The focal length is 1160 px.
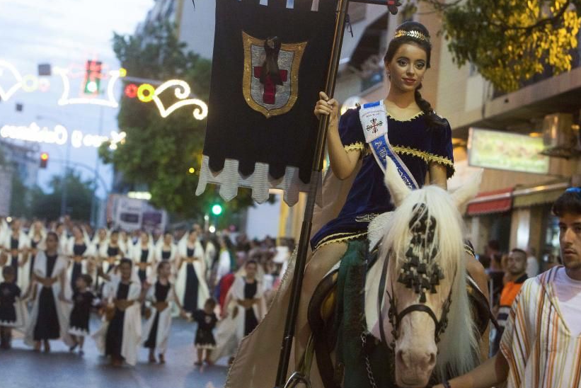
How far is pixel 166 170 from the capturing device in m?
48.2

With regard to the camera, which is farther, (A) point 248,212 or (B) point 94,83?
(A) point 248,212

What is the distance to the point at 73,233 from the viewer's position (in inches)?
1007

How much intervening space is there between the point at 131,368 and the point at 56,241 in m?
3.75

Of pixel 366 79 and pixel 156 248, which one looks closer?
pixel 156 248

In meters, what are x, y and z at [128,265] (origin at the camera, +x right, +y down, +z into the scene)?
(-2.61, 1.15, 18.62)

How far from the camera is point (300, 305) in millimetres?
5793

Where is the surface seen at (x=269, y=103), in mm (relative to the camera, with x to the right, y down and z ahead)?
(-114, -501, 6416)

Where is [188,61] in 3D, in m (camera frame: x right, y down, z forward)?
(-4.35, -5.66, 49.24)

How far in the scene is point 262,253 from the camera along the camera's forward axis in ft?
77.2

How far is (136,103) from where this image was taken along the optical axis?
4863 centimetres

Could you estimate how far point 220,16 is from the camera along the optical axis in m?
6.43

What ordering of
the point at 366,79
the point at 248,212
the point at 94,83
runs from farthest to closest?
the point at 248,212
the point at 366,79
the point at 94,83

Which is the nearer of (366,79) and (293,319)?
(293,319)

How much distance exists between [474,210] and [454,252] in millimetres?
21840

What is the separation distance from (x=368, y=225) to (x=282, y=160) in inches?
41.2

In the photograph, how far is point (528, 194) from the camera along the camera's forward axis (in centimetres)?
2292

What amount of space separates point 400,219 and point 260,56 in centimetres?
206

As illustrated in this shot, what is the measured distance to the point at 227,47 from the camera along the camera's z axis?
644 cm

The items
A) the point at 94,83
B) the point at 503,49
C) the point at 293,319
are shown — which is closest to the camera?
the point at 293,319

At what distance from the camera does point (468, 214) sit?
89.8 ft

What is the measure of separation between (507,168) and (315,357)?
634 inches

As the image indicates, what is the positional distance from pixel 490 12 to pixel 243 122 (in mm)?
8083
